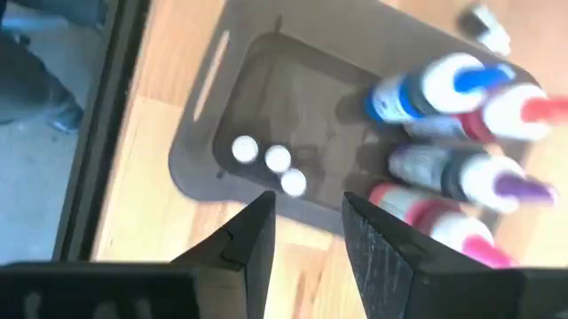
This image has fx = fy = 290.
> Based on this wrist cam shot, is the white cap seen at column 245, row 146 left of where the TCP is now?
yes
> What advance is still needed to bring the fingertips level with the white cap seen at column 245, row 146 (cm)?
10.1
